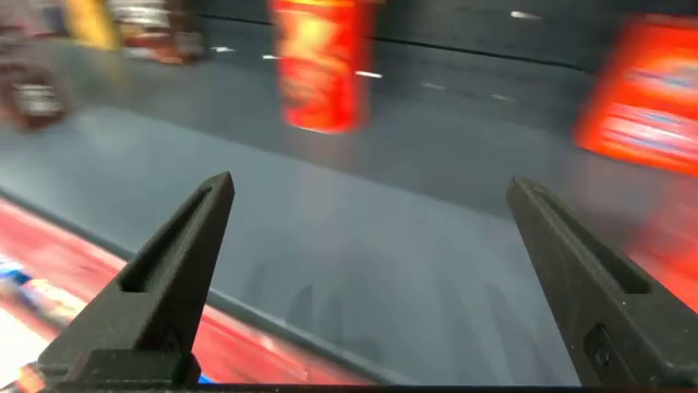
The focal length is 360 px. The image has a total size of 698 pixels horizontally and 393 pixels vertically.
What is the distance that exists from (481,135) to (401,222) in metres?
0.144

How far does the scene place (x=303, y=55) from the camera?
301mm

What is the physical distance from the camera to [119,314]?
0.224ft

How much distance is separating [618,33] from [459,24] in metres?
0.143

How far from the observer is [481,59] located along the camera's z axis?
37.6cm

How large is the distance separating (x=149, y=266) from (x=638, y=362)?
0.340ft

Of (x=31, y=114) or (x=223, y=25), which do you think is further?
(x=223, y=25)

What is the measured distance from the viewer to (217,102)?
37.6cm

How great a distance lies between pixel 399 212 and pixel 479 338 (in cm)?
10.0

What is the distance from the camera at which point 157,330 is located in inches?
2.76

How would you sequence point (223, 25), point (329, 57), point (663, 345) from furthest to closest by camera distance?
point (223, 25)
point (329, 57)
point (663, 345)

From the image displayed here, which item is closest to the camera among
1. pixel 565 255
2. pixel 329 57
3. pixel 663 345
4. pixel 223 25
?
pixel 663 345

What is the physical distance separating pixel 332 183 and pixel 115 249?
0.153 metres

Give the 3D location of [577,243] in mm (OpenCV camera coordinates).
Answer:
(59, 12, 91)

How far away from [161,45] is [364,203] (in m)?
0.381

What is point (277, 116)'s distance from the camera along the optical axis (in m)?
0.357

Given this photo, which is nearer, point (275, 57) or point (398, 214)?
point (398, 214)

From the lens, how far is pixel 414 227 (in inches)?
9.60

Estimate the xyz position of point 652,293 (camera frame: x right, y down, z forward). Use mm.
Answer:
(65, 21, 75)

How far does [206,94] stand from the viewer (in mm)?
391

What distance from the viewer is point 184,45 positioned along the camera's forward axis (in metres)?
0.470

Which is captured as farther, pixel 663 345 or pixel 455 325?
pixel 455 325

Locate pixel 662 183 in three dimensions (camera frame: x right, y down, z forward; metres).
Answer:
(0.256, -0.010, 0.286)
